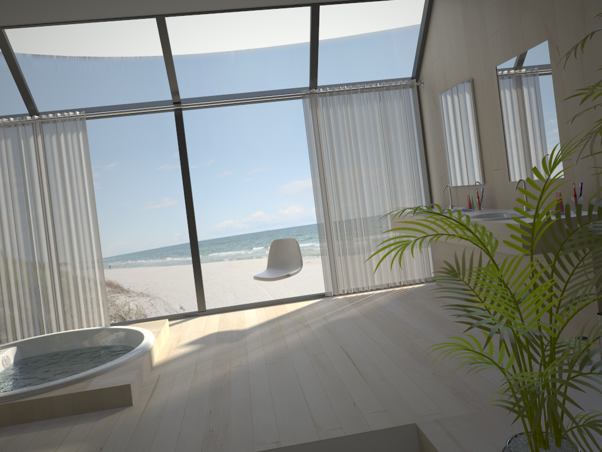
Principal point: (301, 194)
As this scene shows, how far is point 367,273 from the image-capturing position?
17.1 ft

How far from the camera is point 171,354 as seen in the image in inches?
153

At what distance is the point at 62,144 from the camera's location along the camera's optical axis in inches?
193

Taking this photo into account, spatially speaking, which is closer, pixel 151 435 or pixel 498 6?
pixel 151 435

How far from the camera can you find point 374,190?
528cm

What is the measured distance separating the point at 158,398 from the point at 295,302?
236 centimetres

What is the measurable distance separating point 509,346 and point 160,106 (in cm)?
366

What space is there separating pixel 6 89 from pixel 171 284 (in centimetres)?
667

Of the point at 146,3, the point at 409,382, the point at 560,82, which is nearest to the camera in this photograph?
the point at 409,382

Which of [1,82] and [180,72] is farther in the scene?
[180,72]

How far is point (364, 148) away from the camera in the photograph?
526 cm

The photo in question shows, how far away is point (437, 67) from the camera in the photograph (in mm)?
4921

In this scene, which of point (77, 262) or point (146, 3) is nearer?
point (146, 3)

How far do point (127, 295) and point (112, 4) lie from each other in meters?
11.7

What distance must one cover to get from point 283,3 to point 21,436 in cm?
371

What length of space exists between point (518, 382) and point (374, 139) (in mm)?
4016

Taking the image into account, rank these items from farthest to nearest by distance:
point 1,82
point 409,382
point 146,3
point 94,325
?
point 1,82, point 94,325, point 146,3, point 409,382

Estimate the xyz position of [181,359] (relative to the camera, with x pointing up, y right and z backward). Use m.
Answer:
(-1.18, -0.86, -3.74)

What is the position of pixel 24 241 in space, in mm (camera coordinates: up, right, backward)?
(-434, -2561, -4830)

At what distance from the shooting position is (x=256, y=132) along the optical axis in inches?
609

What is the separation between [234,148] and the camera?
15423mm

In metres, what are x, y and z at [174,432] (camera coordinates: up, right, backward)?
(-1.16, -0.62, -2.53)

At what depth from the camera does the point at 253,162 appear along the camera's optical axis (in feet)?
50.8
